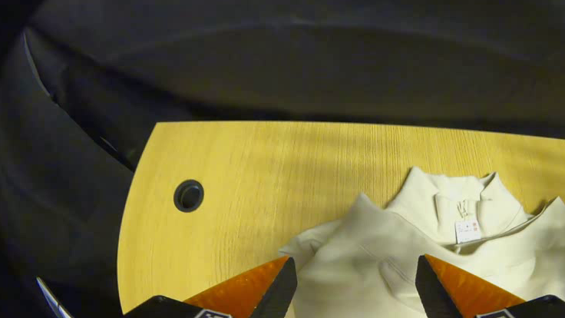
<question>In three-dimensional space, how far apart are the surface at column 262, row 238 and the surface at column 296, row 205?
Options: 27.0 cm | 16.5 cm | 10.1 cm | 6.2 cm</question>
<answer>6.2 cm</answer>
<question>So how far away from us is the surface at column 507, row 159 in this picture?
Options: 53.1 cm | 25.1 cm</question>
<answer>25.1 cm</answer>
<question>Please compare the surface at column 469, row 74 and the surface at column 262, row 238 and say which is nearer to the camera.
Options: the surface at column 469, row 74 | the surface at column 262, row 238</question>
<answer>the surface at column 469, row 74</answer>
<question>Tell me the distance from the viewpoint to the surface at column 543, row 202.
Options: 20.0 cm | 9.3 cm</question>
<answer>20.0 cm</answer>
